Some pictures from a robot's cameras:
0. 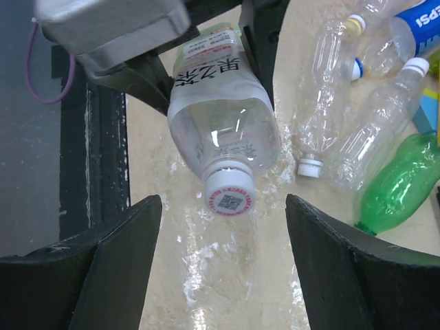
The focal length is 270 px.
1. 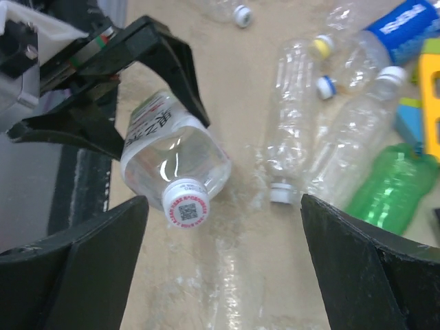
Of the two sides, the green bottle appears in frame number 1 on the right.
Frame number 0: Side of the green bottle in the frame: right.
